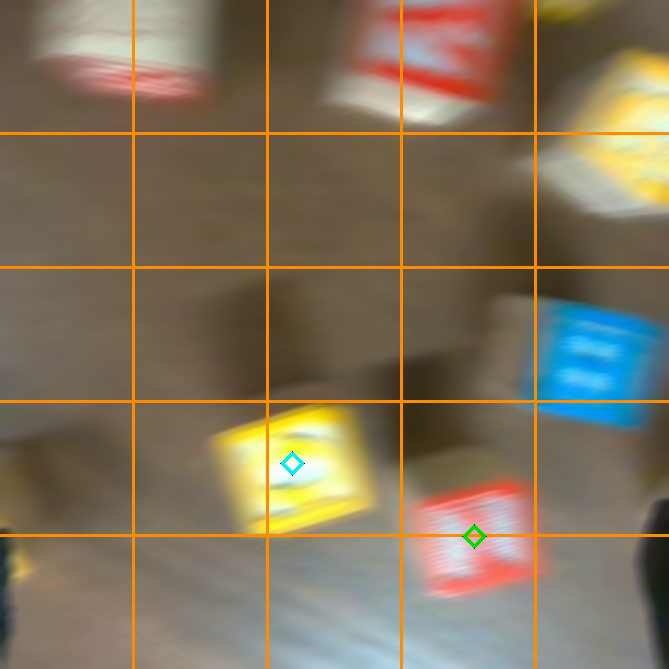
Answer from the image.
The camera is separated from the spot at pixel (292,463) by 16.9 cm.
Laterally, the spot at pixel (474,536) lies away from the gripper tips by 4.9 cm to the right.
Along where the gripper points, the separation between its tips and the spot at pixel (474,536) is 5.8 cm.
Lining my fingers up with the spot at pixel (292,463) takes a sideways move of 0.3 cm to the left.
